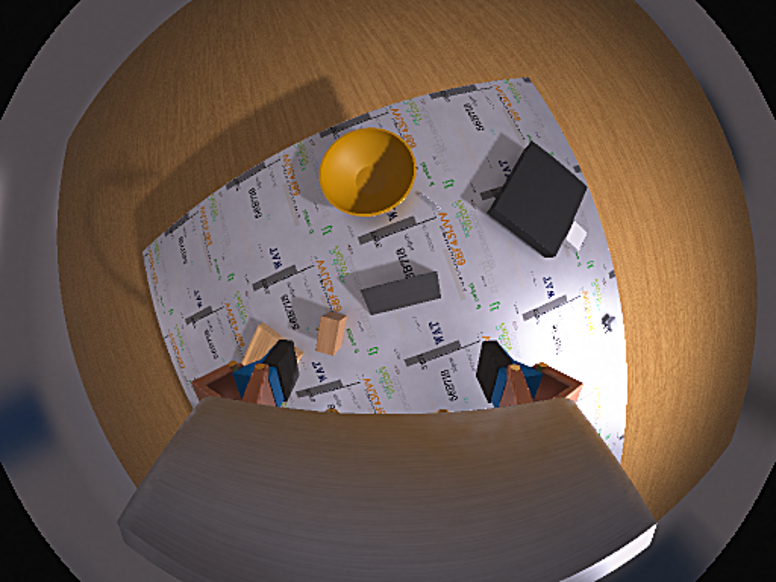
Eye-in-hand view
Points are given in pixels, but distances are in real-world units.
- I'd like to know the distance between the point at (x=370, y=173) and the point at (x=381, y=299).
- About 24.0 cm
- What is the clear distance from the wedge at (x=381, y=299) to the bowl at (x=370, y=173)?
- About 11.6 cm
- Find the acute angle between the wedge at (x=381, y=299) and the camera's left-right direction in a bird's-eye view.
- About 14 deg
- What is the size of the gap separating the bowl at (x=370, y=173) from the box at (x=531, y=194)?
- About 14.5 cm
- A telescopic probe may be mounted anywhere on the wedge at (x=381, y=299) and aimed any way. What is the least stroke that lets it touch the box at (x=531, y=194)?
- About 15.0 cm
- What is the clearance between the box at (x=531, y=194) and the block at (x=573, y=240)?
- About 1.1 cm
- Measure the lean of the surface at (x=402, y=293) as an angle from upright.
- About 53 deg
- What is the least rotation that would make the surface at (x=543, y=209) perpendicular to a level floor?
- About 90 deg
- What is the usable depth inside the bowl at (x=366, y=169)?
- About 5.7 cm
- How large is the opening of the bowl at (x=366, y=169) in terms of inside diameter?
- About 16.1 cm
